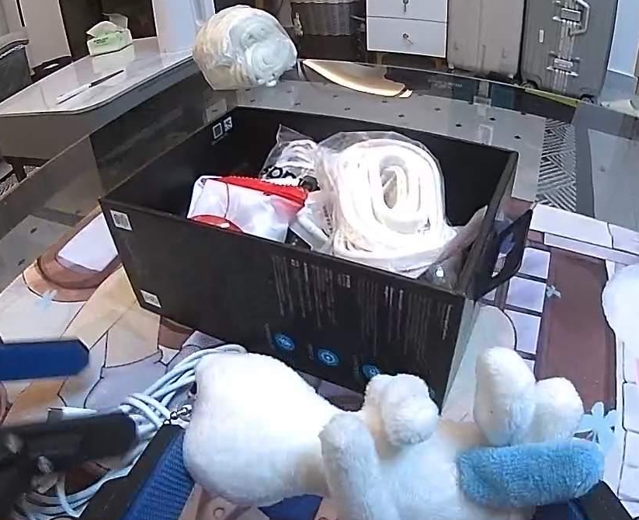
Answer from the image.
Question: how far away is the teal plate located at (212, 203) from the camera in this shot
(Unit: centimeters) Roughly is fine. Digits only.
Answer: not visible

Question: At which pixel can you see the black box, and how far away, in centimeters?
Answer: (332, 301), 18 cm

Question: Can you measure point (128, 483) to the white plush toy located at (394, 456) (centimeters)? Roughly is fine. Digits only.
Answer: 6

